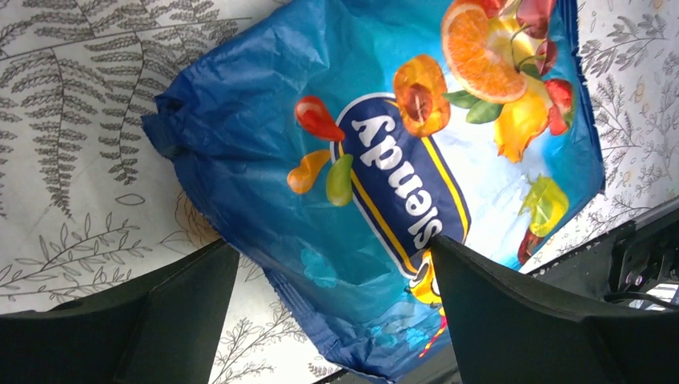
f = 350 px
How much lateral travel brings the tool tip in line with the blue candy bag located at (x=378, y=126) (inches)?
Should be 0.6 in right.
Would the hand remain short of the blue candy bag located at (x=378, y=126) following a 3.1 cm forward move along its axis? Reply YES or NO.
NO
